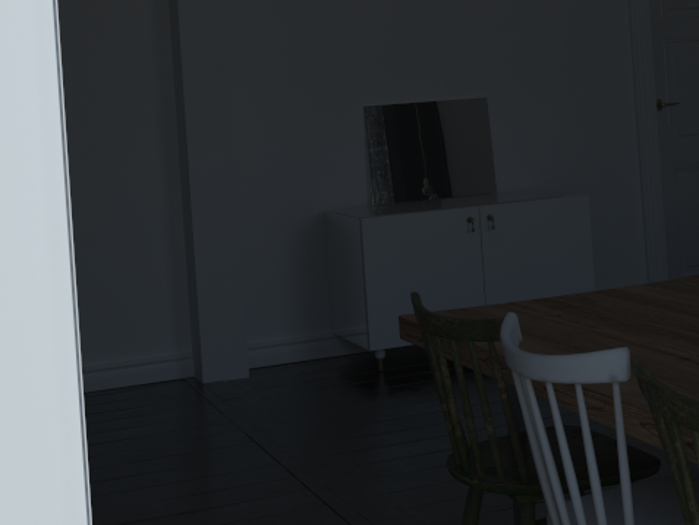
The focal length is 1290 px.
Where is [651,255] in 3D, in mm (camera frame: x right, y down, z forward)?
(1664, -39, 7157)

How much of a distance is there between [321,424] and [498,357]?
244cm

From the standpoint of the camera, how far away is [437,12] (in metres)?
6.62

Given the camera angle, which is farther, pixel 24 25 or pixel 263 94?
pixel 263 94

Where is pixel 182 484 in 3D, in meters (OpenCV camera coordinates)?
(-0.58, 0.76, 4.65)

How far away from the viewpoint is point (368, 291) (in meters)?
6.04

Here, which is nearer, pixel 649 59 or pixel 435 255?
pixel 435 255

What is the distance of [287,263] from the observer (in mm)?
6485

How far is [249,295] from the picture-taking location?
6.44 metres

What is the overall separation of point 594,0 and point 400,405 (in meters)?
2.69

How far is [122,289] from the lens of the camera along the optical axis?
622cm

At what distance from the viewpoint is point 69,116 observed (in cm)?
605

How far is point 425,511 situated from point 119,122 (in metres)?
2.76

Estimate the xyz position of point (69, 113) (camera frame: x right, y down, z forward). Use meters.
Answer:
(-1.32, -0.70, 6.05)

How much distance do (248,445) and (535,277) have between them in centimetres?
189

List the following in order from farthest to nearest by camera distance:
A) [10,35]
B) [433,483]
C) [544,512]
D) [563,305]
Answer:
1. [433,483]
2. [544,512]
3. [563,305]
4. [10,35]

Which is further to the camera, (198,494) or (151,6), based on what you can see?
(151,6)

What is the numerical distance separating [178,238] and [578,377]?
410 cm

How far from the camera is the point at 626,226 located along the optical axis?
23.4 feet

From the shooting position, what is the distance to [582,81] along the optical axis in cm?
694

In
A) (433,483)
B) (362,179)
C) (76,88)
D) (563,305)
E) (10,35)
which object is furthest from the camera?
(362,179)

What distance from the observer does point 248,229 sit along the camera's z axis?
6.40 metres

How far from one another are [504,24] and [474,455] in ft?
13.7
